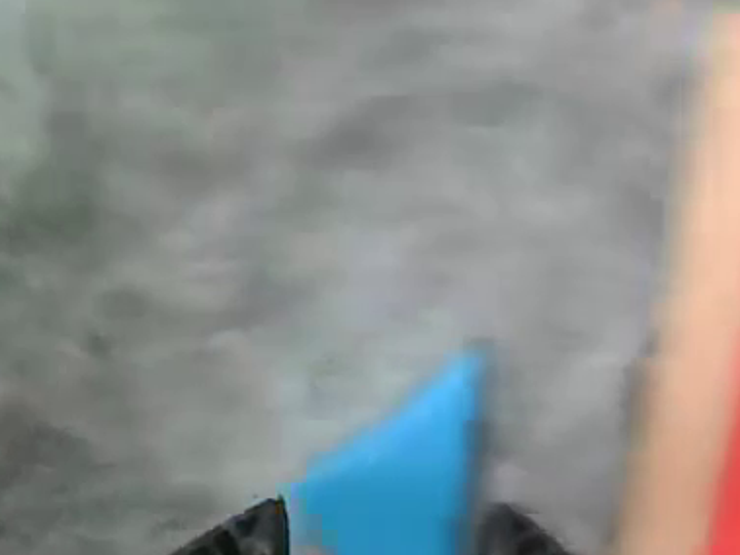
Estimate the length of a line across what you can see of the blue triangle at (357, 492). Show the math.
Physical size ≈ 3.0 cm
Opposite edges: (290, 485), (473, 504)
Size in pixels = √((473 − 290)² + (504 − 485)²) = 184 px
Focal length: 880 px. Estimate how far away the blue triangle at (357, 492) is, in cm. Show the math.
Depth = focal length × physical size ÷ size in pixels = 880 × 3.0 ÷ 184 = 14.3 cm
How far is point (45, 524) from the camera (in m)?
0.154
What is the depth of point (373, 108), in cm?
13.7
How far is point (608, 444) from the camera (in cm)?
14.2
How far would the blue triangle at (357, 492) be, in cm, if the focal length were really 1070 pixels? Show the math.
Depth = focal length × physical size ÷ size in pixels = 1070 × 3.0 ÷ 184 = 17.4 cm
